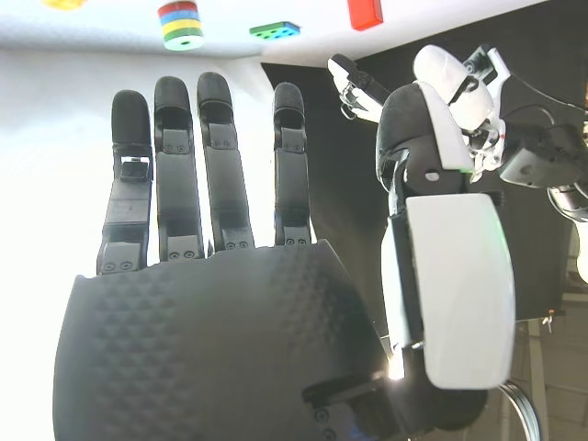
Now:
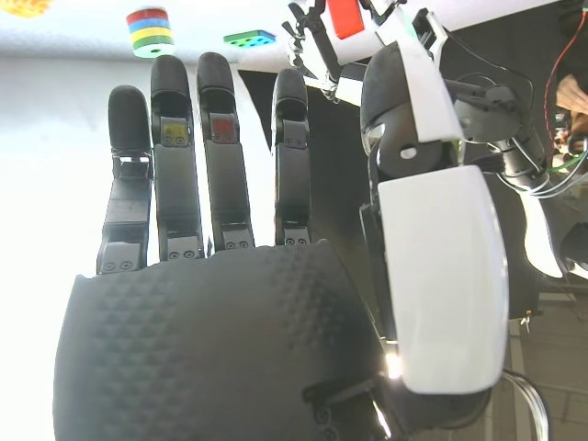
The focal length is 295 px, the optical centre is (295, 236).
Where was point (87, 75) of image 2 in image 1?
[117, 68]
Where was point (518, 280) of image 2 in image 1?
[541, 279]
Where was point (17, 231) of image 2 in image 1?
[52, 220]
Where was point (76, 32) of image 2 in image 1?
[109, 25]
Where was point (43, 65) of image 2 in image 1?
[76, 58]
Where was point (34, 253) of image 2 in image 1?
[68, 240]
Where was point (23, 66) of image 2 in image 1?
[57, 59]
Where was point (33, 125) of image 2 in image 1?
[67, 117]
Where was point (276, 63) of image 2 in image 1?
[297, 56]
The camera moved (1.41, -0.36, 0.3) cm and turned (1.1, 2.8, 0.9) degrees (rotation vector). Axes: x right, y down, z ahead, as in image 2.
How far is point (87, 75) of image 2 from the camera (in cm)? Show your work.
In image 1: (117, 68)
Lens distortion: too large to triangulate
Estimated depth ≈ 39.9 cm
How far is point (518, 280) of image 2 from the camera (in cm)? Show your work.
In image 1: (541, 279)
Lens distortion: too large to triangulate
Estimated depth ≈ 106.8 cm
